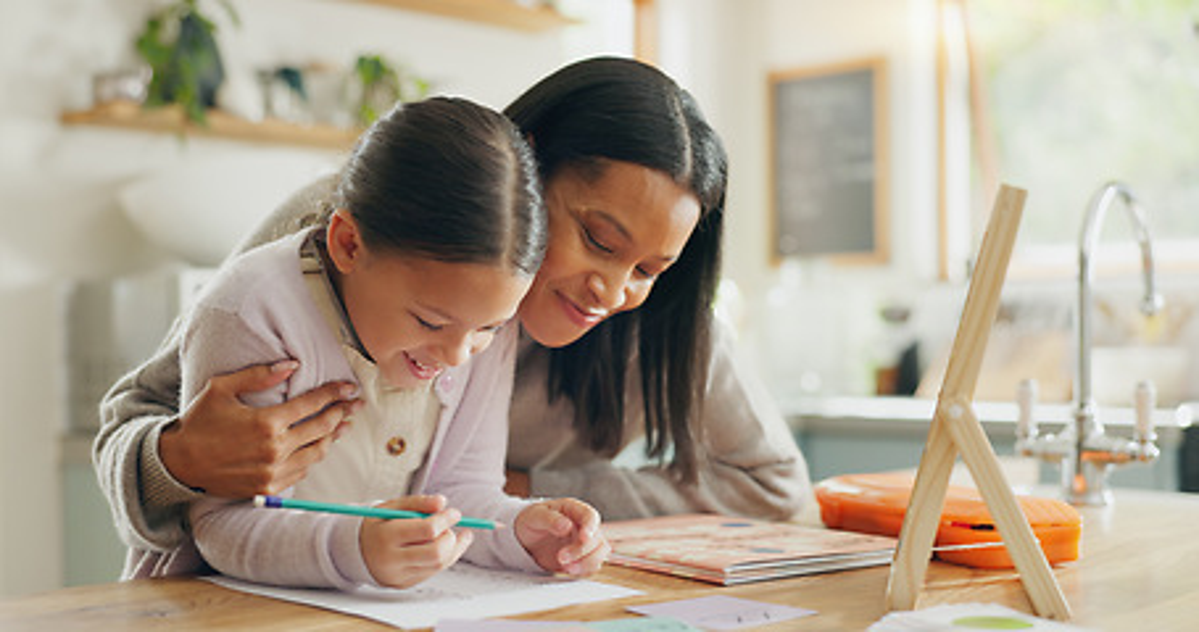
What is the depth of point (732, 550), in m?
1.307
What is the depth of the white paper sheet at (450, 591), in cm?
112.1
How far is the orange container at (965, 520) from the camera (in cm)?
137.2
